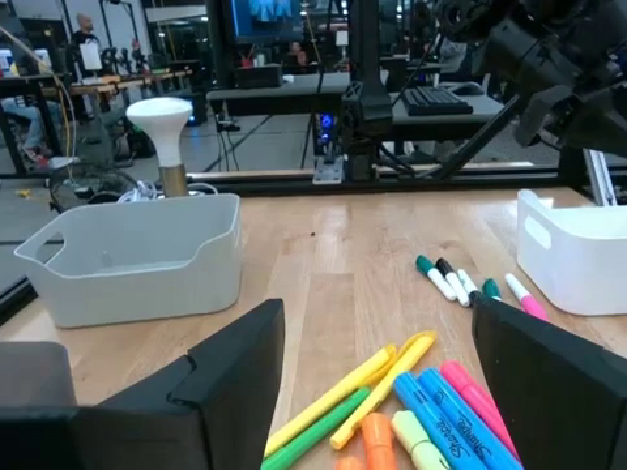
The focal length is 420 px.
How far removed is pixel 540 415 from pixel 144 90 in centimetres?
413.2

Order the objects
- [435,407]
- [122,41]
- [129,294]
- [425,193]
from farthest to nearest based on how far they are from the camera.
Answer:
[122,41] → [425,193] → [129,294] → [435,407]

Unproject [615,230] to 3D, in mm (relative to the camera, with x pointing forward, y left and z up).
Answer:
(475, -356, 5)

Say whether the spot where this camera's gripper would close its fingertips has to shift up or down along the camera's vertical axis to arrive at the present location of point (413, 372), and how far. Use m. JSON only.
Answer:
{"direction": "down", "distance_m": 0.089}

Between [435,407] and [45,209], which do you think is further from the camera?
[45,209]

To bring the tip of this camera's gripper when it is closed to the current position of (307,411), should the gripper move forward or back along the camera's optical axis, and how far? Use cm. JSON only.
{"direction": "forward", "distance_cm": 18.1}

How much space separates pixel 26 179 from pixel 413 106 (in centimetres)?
369.2

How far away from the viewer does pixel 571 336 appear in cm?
7.8

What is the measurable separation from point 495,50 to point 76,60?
3816 millimetres

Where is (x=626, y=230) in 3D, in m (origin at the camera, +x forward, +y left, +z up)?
(0.472, -0.367, 0.005)

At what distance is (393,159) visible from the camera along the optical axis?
0.782 meters

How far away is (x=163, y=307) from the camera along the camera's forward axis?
1.376 feet

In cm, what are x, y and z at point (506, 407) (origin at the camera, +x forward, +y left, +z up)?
(8.7, -4.1, -3.7)

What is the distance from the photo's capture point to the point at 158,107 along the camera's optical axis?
24.02 inches

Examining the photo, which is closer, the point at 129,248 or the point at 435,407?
the point at 435,407

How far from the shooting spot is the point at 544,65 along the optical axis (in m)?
0.390

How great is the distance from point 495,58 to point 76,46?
3.823 m

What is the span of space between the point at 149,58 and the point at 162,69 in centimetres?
19.0

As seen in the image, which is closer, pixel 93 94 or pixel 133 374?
pixel 133 374

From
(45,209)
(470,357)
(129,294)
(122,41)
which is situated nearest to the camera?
(470,357)

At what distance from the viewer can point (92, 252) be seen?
1.691ft

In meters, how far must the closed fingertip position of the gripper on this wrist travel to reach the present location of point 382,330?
0.286

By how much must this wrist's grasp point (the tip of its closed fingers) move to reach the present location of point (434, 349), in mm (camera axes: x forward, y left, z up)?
(245, -87, -77)

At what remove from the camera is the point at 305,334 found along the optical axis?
38.5 cm

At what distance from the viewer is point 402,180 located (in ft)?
2.429

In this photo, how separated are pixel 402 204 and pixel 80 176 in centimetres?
337.3

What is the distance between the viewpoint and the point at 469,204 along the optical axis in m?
0.667
